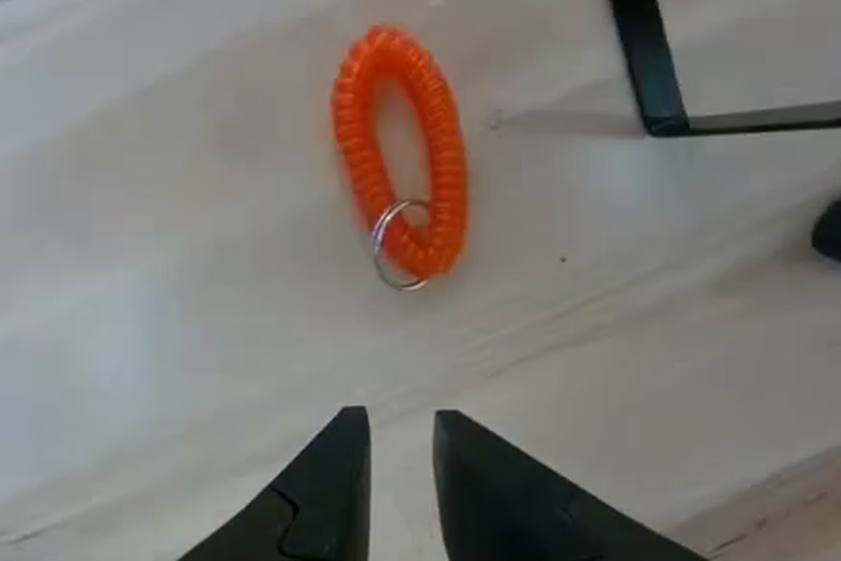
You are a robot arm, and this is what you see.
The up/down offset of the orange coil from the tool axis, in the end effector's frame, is 7 cm up.
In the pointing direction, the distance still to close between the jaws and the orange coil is 7 cm.
